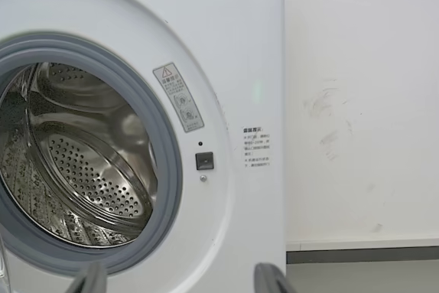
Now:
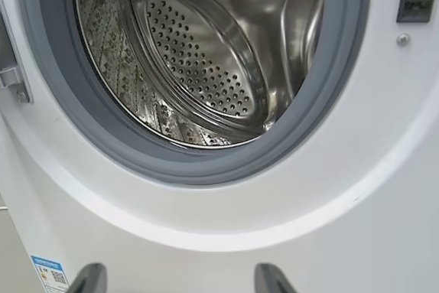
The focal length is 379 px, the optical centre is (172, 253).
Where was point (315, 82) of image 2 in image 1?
[162, 202]
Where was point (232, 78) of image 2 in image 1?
[122, 189]
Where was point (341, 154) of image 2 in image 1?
[188, 244]
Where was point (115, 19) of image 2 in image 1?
[23, 154]
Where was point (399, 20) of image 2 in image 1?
[198, 168]
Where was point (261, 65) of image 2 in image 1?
[141, 179]
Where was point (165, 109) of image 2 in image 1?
[72, 217]
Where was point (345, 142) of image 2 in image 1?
[188, 237]
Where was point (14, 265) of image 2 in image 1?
out of view
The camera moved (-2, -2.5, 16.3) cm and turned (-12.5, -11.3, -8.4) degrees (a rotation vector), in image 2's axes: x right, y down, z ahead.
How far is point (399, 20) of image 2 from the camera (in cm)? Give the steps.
In image 1: (198, 168)
Lens distortion: too large to triangulate
Depth ~ 27.1 cm
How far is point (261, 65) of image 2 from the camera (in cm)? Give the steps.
In image 1: (141, 179)
Lens distortion: small
With the camera's turn undone = (141, 179) rotated by (12.5, 11.3, 8.4) degrees = (235, 89)
Disparity in x = 235 - 261 = -26 px
Pixels from centre = 235 - 172 = 63 px
Depth = (focal length * move right - pixels from centre * move ahead) / disparity = (379 * (-2) - 63 * 16.3) / (-26) = (-758 - 1026.9) / (-26) = -1784.9 / (-26) = 68.7 cm
